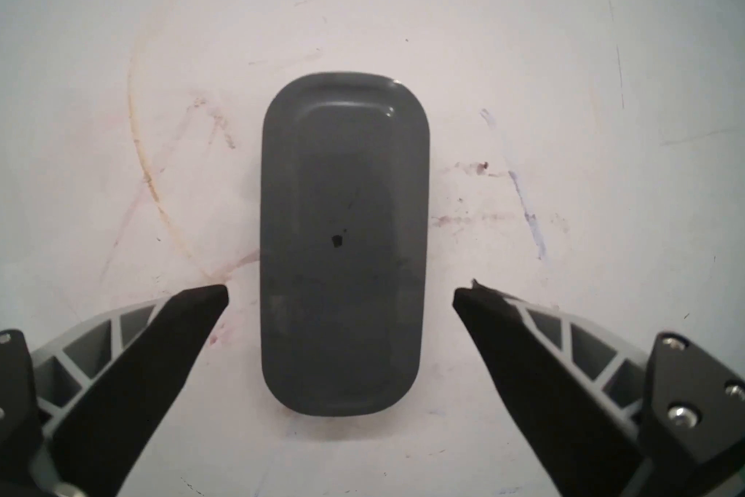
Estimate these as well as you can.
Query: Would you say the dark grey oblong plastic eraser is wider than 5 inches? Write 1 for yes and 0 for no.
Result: 0
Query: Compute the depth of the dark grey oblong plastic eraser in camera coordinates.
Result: Close to 4.5 inches.
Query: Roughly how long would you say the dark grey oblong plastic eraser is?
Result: close to 4.9 inches
